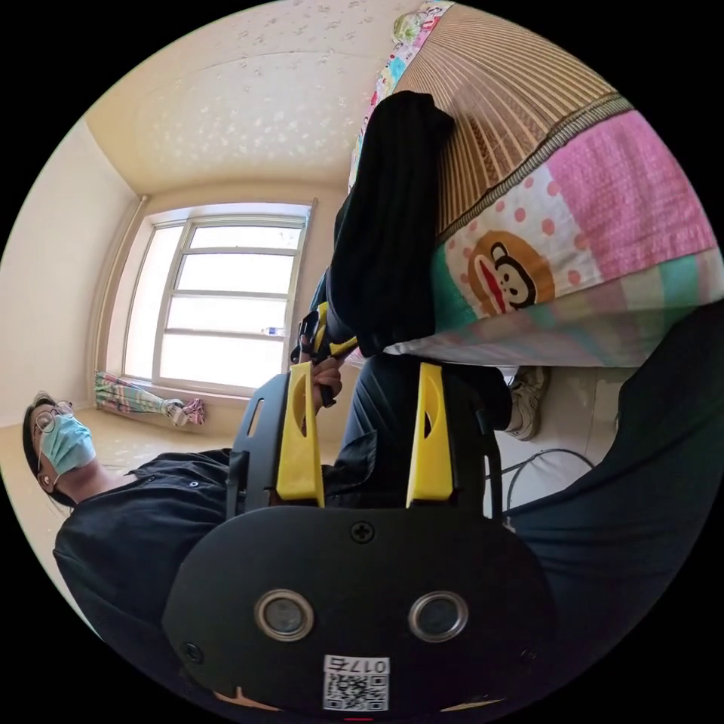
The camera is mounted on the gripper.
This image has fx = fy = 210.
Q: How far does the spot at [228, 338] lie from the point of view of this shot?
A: It's 178.8 cm away.
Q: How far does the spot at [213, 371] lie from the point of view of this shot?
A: It's 176.3 cm away.
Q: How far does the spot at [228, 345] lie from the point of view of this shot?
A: It's 179.2 cm away.
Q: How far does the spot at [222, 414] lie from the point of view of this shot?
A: It's 162.5 cm away.
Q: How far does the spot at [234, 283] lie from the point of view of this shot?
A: It's 179.4 cm away.
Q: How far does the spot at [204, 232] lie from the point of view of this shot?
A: It's 170.1 cm away.
